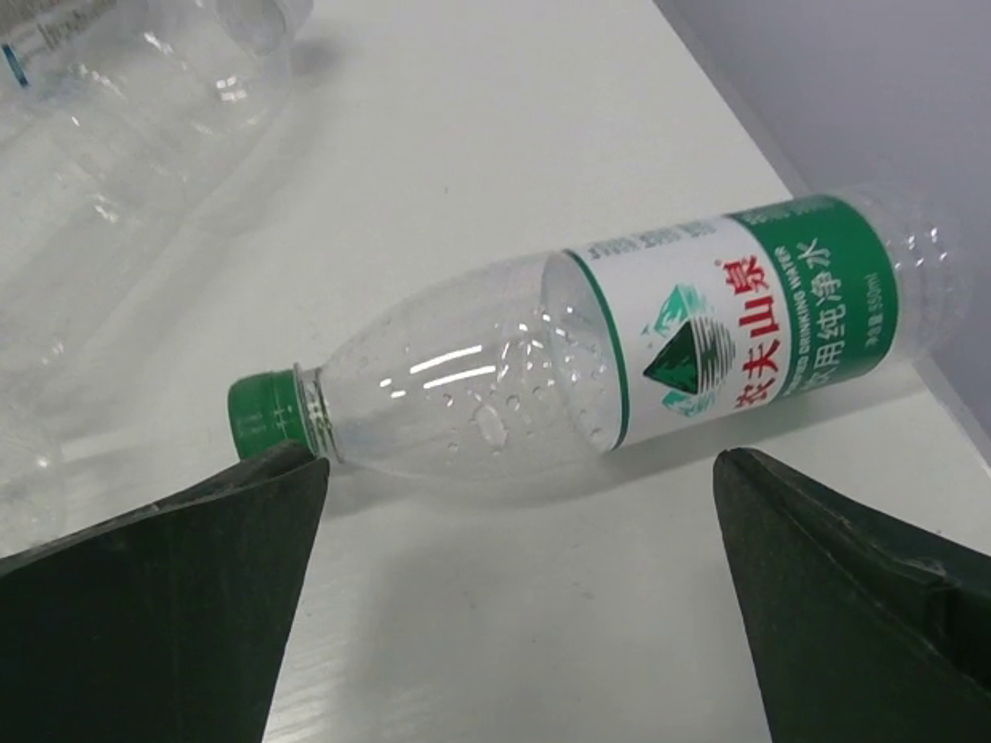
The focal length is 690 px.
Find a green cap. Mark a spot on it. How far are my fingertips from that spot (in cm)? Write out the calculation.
Where the fingertips would meet: pixel (515, 462), depth ~ 14.9 cm
Green cap: pixel (261, 397), depth ~ 18.0 cm
Ahead = object depth - fingertip depth = 18.0 - 14.9 = 3.1 cm
Right of the fingertips ~ -6.7 cm
Down from the fingertips ~ -1.3 cm
Distance = sqrt(ahead**2 + right**2 + down**2) = sqrt(3.1**2 + (-6.7)**2 + (-1.3)**2) = 7.5 cm
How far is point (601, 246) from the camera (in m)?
0.20
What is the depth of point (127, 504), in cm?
20.8
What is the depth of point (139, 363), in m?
0.23
